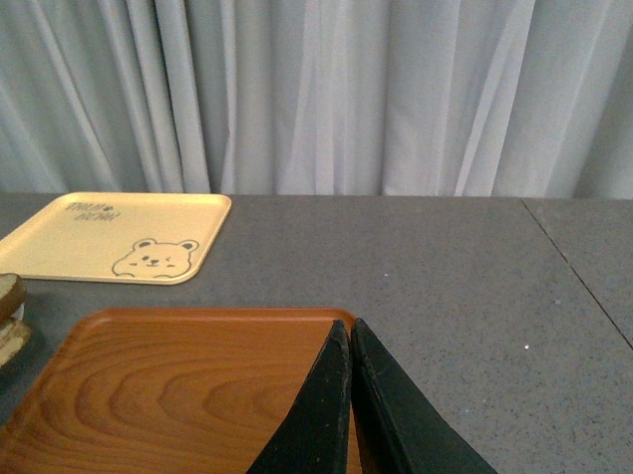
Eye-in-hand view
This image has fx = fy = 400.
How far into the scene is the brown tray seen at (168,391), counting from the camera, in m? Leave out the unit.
0.361
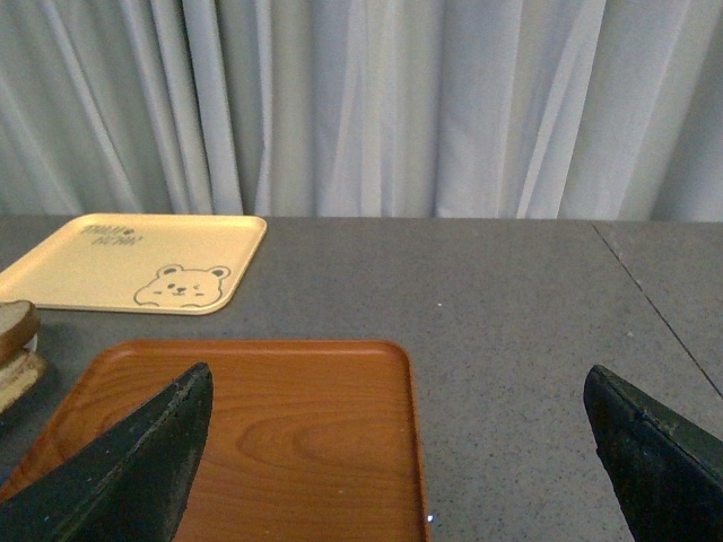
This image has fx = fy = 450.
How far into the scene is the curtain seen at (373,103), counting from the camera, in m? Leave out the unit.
0.591
